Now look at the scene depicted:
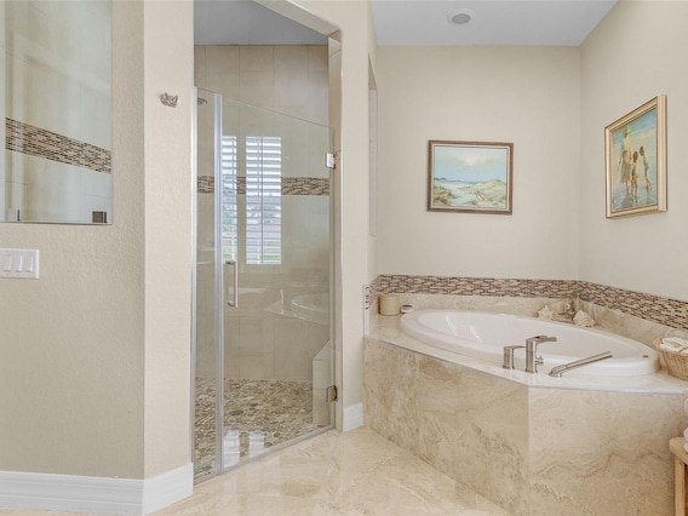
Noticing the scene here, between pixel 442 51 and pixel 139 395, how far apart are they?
121 inches

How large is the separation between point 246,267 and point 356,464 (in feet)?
3.74

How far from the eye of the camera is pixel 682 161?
6.51ft

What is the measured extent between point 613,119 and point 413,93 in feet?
4.59

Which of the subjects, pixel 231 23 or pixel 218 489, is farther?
pixel 231 23

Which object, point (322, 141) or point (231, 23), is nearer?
point (322, 141)

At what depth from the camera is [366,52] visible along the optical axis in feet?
8.12

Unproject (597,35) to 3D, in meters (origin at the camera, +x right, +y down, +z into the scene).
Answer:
(1.77, -1.55, 2.81)

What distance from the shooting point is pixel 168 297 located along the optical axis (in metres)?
1.78

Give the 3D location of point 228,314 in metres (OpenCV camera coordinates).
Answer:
(-0.57, 0.28, 2.06)

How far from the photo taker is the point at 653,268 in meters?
2.21

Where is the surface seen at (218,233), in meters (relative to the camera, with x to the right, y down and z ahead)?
(-0.60, -0.12, 2.00)

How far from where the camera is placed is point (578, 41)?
9.90ft

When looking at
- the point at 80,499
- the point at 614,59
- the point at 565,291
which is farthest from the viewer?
the point at 565,291

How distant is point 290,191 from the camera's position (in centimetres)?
233

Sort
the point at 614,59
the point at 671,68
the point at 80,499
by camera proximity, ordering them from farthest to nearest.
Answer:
the point at 614,59 → the point at 671,68 → the point at 80,499

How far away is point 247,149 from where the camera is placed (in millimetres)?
2146

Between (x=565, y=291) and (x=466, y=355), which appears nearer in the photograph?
(x=466, y=355)

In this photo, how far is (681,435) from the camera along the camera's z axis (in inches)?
59.1

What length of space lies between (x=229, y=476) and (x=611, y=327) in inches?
95.1

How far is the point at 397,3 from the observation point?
105 inches

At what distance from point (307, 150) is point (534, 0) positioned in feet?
5.82

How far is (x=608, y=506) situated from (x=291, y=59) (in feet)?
11.1
